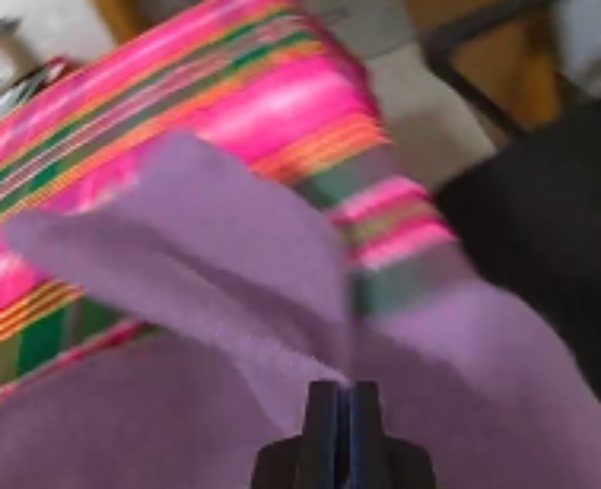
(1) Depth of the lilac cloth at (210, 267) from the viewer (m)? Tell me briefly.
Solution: Approximately 0.200 m.
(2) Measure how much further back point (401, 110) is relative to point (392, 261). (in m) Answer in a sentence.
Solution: The gap is 1.353 m.
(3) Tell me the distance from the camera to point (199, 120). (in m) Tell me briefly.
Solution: Roughly 0.356 m.
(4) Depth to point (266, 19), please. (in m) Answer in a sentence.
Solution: Point (266, 19) sits about 0.458 m away.
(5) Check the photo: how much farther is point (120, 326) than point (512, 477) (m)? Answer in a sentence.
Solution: It's 0.117 m deeper.
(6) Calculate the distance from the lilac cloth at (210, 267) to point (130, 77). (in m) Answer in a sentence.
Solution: The distance is about 0.372 m.
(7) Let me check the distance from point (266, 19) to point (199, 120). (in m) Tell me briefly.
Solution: 0.160 m or so.
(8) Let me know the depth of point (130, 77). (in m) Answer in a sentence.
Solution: That's 0.501 m.
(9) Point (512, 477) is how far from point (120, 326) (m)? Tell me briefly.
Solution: About 0.185 m, straight-line.
